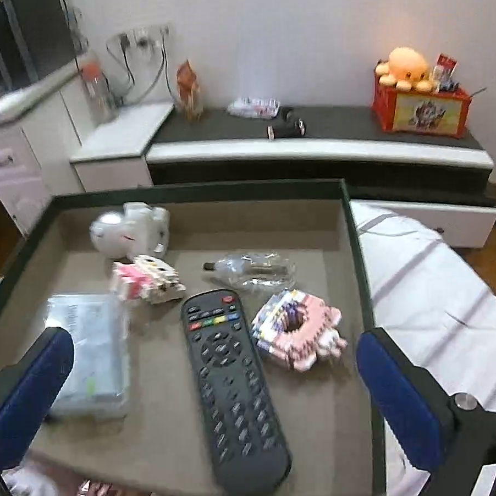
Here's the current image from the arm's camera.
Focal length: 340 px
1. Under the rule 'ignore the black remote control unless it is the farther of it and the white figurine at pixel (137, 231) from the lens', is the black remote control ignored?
yes
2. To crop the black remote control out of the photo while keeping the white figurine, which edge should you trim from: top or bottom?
bottom
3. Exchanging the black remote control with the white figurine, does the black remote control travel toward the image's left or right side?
left
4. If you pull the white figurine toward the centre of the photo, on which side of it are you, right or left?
right
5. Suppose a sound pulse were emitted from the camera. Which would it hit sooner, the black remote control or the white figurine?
the black remote control
